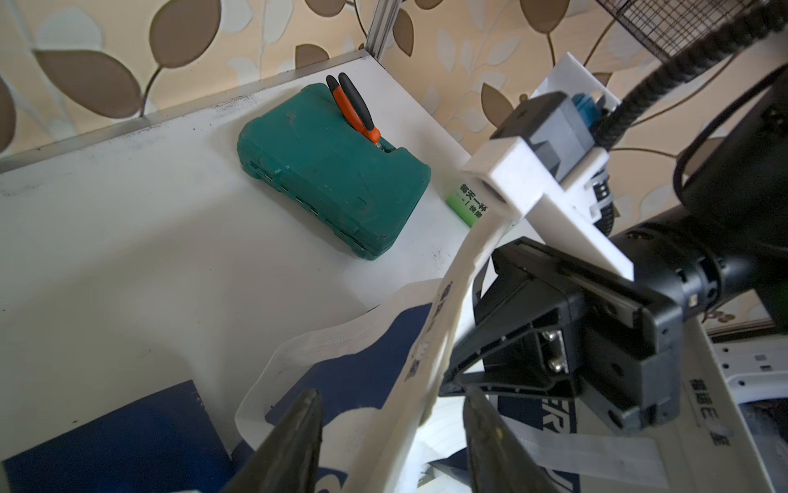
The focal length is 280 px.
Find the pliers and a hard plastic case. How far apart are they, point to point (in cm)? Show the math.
Pliers: at (354, 102), depth ≈ 39.8 cm
Hard plastic case: at (333, 171), depth ≈ 37.8 cm
Offset in the image plane ≈ 10.2 cm
Depth offset = 39.8 − 37.8 = 2.0 cm
Total distance = √(offset in the image plane² + depth offset²) = √(10.2² + 2.0²) = 10.4 cm
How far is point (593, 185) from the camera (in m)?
0.14
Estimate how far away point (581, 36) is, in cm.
48.7
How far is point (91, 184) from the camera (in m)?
0.30
